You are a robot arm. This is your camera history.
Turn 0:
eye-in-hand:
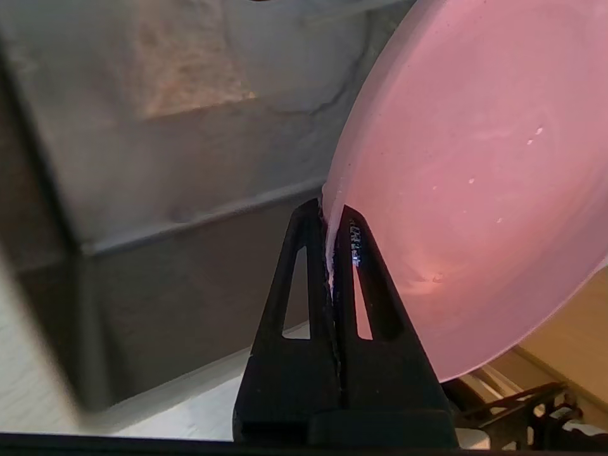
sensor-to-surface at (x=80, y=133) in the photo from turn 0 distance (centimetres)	37
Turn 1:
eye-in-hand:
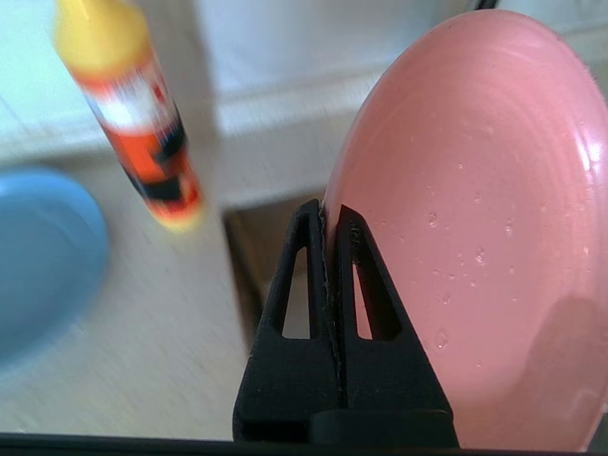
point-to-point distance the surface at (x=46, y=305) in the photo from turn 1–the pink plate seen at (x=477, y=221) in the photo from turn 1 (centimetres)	35
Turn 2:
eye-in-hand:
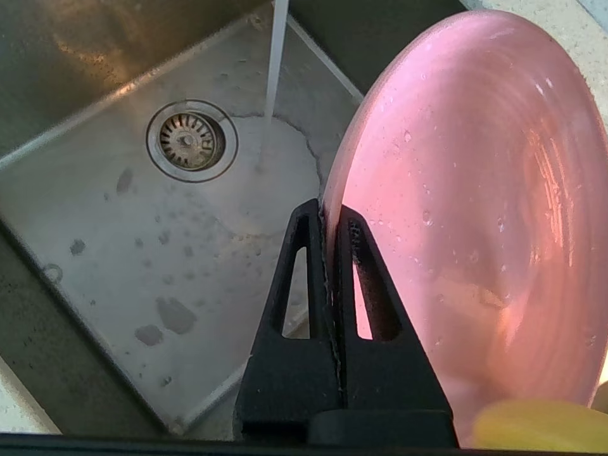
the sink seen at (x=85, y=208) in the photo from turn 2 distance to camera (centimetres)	48
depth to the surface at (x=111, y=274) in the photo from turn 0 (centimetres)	38
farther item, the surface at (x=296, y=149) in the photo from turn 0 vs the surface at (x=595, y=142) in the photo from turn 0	surface at (x=296, y=149) in the photo from turn 0
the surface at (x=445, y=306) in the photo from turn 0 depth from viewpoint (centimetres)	20
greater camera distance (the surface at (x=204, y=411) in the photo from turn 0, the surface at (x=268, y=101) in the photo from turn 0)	surface at (x=268, y=101) in the photo from turn 0
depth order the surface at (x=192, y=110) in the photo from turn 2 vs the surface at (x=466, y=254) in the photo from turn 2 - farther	surface at (x=192, y=110) in the photo from turn 2
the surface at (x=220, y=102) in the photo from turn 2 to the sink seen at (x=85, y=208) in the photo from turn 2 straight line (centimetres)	22
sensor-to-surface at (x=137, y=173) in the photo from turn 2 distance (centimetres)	51
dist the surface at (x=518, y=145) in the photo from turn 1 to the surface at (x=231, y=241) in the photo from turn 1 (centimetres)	27
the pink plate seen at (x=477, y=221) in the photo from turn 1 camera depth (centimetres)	20
